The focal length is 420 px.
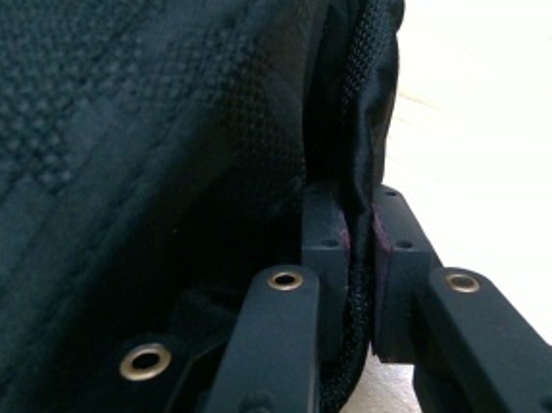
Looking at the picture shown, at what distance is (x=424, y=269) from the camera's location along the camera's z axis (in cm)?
7.3

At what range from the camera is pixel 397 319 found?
0.076m

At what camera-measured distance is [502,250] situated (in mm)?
116

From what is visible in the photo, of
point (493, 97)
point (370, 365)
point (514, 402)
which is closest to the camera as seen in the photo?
point (514, 402)

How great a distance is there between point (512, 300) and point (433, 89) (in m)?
0.078

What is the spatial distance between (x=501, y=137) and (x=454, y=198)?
3.2 centimetres

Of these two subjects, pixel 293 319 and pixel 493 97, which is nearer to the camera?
pixel 293 319

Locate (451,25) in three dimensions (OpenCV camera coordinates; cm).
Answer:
(7.1, -7.3, 16.1)

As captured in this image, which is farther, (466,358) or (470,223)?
(470,223)

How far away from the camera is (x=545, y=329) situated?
4.14 inches

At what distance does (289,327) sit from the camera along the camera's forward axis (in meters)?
0.060

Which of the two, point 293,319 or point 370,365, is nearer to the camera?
point 293,319

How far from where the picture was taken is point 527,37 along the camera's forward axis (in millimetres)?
157

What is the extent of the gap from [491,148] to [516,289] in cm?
4.8

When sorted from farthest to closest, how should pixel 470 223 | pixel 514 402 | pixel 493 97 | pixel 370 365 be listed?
pixel 493 97
pixel 470 223
pixel 370 365
pixel 514 402

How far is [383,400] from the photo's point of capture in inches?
3.83

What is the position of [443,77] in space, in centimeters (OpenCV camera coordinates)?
(6.2, -4.8, 14.8)

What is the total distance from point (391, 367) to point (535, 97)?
0.112 metres

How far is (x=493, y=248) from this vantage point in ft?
0.382

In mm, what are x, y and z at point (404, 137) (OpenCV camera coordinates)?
(44, -23, 136)

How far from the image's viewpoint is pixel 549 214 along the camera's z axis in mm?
121

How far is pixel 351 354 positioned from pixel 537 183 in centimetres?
9.1

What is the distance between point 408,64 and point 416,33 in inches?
0.71
